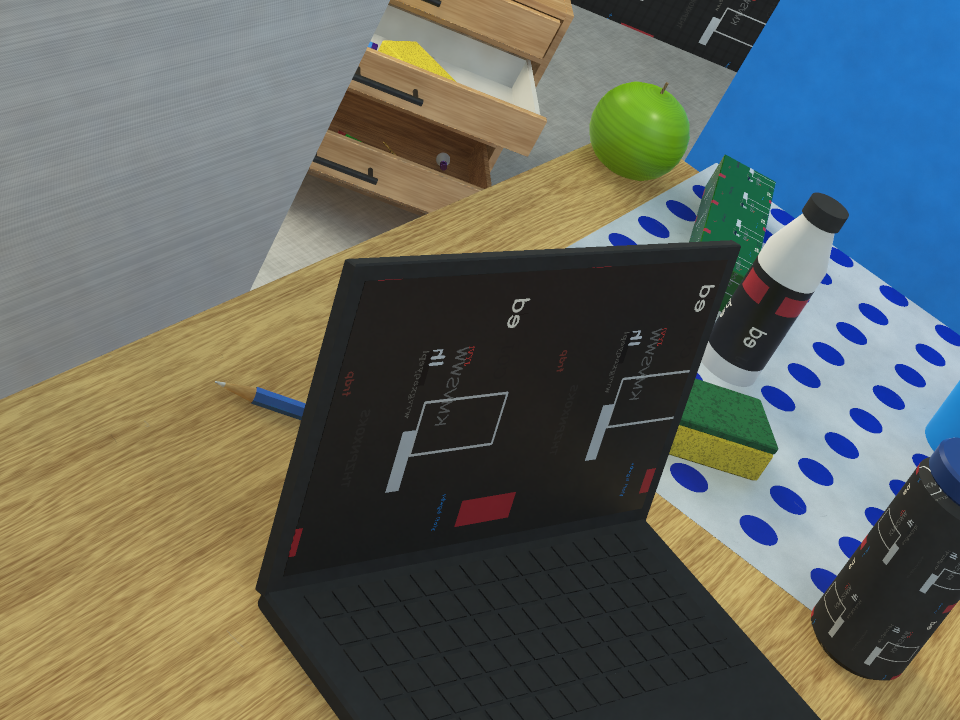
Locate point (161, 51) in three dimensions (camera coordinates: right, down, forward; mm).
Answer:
(-246, -239, 1582)

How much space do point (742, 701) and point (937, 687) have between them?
0.187 m

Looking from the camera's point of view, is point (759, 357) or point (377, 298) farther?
point (759, 357)

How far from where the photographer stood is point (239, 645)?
1032mm

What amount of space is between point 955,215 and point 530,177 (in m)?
0.533

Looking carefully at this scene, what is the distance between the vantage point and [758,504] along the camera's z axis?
1.367 meters

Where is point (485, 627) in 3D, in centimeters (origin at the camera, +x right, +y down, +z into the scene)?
(0.3, 14.5, 111.1)

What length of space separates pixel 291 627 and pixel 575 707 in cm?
16.2

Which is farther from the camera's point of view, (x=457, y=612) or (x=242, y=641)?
(x=457, y=612)

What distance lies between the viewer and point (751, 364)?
4.835 ft

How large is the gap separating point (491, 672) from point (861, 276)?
76.4 centimetres

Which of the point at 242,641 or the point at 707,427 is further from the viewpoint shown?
the point at 707,427

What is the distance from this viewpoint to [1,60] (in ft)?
4.607

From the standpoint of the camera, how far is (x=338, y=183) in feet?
11.009

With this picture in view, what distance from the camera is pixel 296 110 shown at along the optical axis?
1860mm

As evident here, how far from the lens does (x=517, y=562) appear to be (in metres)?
1.171

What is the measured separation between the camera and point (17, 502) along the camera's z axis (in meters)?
1.042

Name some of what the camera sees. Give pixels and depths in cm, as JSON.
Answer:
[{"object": "laptop", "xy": [507, 495], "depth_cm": 115.7}, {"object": "bottle", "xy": [773, 293], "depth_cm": 144.2}]
